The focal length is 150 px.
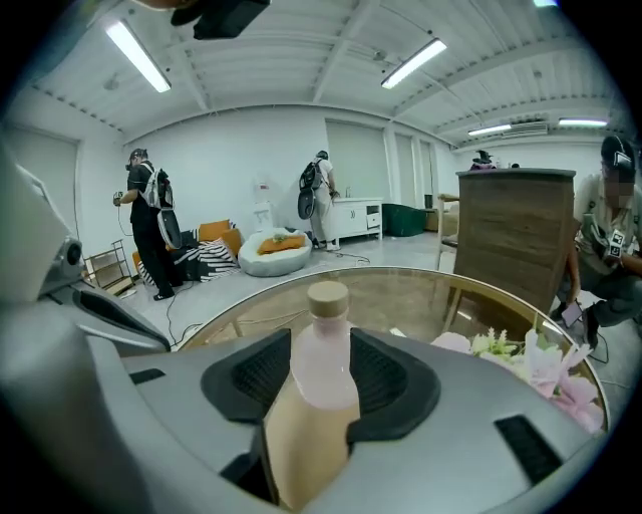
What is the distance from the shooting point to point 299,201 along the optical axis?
2.161 meters

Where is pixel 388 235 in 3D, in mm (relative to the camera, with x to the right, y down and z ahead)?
(1460, -390, 3033)

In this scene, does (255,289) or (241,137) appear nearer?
(255,289)

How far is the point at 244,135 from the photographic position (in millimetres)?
2048

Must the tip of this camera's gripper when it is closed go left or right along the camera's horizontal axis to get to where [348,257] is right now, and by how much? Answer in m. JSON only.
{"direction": "right", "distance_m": 0.380}

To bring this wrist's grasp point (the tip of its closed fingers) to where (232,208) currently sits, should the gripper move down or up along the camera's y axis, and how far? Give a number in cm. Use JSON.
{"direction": "up", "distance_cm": 81.7}

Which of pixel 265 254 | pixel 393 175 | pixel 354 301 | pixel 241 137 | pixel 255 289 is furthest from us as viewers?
pixel 393 175

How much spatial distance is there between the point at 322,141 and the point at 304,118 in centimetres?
55.3

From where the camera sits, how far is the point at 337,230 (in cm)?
236.3

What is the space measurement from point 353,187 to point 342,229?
3.760 feet

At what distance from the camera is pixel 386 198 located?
3.256m

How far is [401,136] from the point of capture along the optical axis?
3.033m

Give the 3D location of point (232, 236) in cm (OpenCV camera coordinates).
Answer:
(-130.1, -25.9, 207.1)

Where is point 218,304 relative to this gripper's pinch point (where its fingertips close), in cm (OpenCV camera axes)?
(-84.9, 37.6, 100.1)

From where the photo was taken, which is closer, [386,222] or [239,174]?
[239,174]

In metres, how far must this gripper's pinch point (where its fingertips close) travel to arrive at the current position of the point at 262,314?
0.254

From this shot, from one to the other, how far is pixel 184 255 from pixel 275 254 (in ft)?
4.471

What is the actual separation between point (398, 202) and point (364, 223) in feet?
4.775

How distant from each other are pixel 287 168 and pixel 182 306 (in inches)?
98.02

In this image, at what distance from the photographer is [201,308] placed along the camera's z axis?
1.052 m

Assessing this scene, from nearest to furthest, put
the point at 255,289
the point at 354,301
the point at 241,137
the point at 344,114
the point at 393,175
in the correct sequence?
the point at 354,301, the point at 255,289, the point at 241,137, the point at 344,114, the point at 393,175

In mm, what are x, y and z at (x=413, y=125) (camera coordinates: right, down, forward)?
(2355, -3201, 2756)

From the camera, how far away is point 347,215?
2.407 m

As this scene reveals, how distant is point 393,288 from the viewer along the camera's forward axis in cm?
37.6

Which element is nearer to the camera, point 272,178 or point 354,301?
point 354,301

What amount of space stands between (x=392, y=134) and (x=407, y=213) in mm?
2079

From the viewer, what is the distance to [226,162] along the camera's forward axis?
2.079 metres
